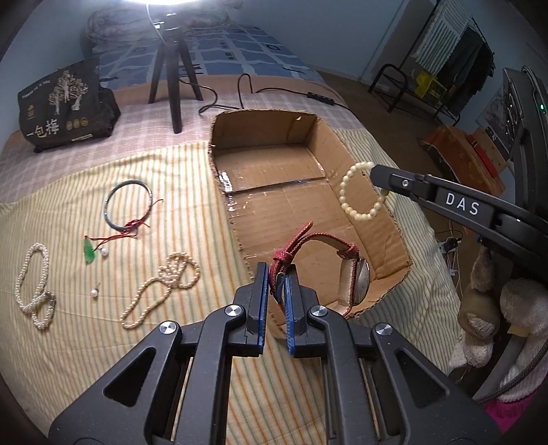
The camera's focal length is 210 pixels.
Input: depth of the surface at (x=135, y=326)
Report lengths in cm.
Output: 15.6 centimeters, roughly.
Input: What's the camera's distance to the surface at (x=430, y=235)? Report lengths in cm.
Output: It's about 32.6 centimeters away.
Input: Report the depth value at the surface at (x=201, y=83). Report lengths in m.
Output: Roughly 0.394 meters.
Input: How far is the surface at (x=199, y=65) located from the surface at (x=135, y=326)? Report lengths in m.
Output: ~0.649 meters
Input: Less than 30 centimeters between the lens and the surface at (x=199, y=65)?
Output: no
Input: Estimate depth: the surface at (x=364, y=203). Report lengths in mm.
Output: That's 258 millimeters.
